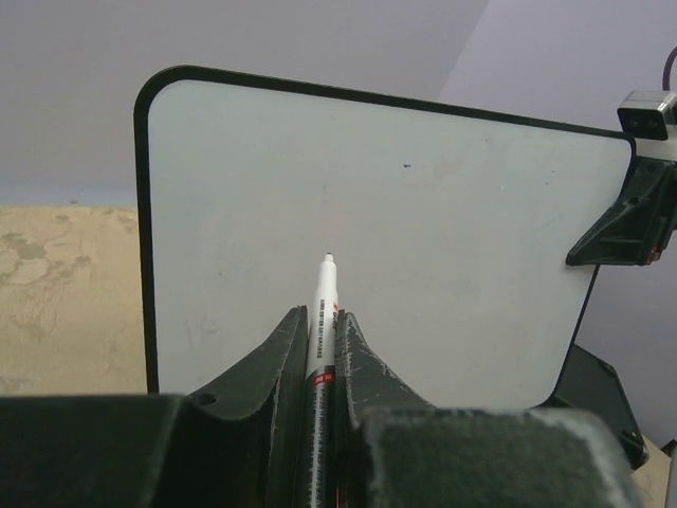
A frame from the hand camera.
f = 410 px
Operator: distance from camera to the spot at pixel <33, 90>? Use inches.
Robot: 17.3 inches
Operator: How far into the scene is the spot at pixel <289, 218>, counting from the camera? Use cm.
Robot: 23.4 centimetres
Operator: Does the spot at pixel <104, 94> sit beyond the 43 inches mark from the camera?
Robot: no
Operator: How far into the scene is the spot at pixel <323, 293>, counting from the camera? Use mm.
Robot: 160 millimetres
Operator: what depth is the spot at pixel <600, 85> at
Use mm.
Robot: 712 millimetres
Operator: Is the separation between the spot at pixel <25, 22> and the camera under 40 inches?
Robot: yes
